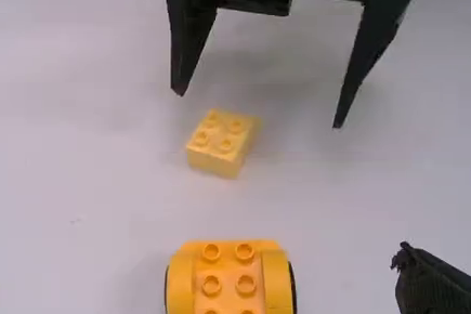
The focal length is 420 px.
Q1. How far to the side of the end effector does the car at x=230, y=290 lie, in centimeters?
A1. Taken left-right from the claw, the car at x=230, y=290 is located 1.8 cm right.

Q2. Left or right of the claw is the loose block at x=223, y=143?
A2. To reach the loose block at x=223, y=143, the hand has to go right.

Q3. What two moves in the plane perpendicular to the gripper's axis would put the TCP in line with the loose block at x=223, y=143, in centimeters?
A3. To center the loose block at x=223, y=143 on the tool axis, the gripper moves 2.0 cm right and 5.3 cm down.

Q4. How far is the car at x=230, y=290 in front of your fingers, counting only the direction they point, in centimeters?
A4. The gripper's remaining advance to be level with the car at x=230, y=290 is 6.9 cm.

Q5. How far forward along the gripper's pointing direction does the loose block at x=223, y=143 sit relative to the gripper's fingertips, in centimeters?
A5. The approach depth from the fingertips to the loose block at x=223, y=143 is about 15.5 cm.

